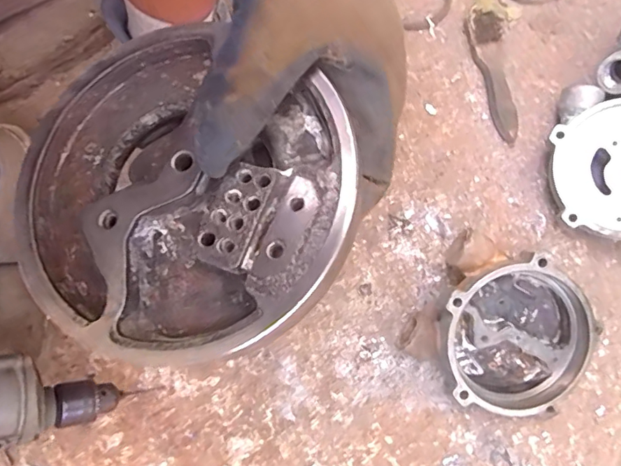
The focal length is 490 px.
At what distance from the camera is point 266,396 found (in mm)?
571

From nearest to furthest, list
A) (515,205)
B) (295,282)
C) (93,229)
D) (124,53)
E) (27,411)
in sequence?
(295,282), (93,229), (124,53), (27,411), (515,205)

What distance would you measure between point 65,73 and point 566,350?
0.714 m

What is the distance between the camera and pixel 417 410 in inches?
22.31

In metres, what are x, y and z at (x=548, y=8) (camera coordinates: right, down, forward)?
(0.342, -0.321, 0.693)

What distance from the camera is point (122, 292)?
19.5cm

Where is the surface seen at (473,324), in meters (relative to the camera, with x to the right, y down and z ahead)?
(0.181, 0.101, 0.537)

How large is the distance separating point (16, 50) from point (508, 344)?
0.738m

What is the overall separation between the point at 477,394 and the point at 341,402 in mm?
153

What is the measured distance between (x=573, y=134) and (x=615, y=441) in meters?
0.362

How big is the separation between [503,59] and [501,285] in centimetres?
32.0

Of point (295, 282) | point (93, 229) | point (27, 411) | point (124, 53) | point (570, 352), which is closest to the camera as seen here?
point (295, 282)

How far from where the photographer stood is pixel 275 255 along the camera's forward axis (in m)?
0.187

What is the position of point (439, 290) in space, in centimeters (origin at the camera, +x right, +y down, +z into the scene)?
(16.0, 7.1, 60.2)

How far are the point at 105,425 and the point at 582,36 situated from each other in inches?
31.38

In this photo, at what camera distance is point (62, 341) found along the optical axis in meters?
0.589

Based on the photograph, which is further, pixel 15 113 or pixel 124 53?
pixel 15 113

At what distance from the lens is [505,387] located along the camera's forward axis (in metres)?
0.570

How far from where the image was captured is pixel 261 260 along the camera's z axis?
188mm

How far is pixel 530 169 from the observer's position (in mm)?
629

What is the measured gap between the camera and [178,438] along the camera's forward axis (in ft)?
1.853

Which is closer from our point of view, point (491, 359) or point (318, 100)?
point (318, 100)

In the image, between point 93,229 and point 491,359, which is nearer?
point 93,229
